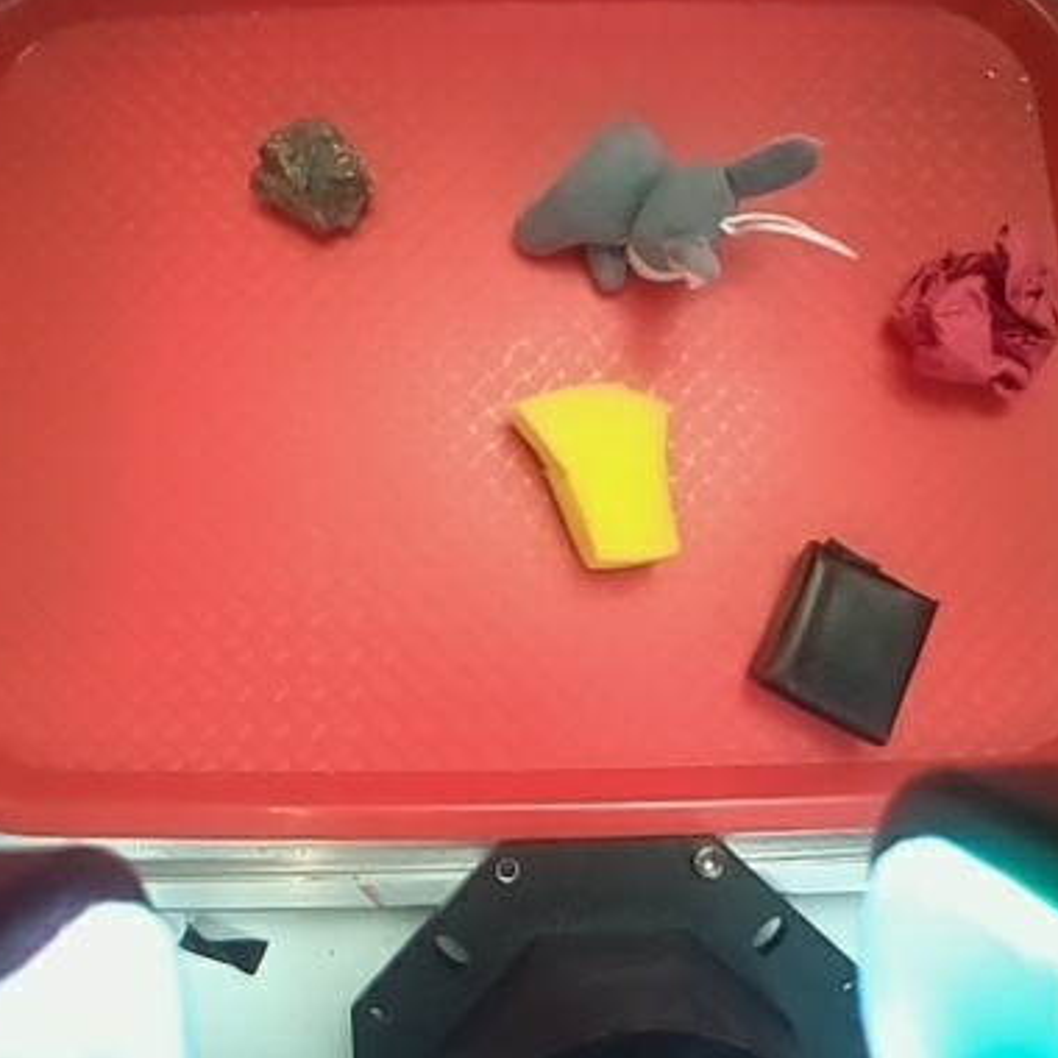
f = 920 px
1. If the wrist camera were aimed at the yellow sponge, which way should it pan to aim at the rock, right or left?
Left.
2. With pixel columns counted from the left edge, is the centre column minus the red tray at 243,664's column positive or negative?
Positive.
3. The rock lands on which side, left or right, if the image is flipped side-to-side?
Right.
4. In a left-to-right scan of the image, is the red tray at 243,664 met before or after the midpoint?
Before.
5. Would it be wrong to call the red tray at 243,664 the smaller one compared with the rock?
Yes.
